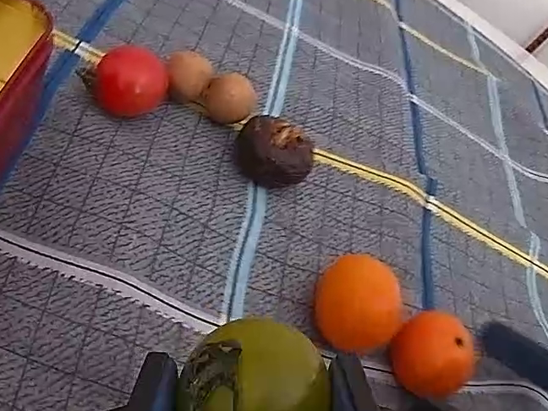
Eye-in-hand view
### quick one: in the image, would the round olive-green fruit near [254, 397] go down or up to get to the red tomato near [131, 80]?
up

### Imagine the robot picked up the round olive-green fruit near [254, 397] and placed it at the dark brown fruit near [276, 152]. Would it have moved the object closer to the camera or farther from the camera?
farther

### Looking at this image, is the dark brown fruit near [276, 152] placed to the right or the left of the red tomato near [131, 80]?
right

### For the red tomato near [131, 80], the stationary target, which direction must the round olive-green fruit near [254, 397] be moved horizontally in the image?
left

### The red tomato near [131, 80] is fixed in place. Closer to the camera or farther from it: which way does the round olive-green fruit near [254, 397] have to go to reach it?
farther

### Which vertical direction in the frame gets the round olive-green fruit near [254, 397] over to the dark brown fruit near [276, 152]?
up

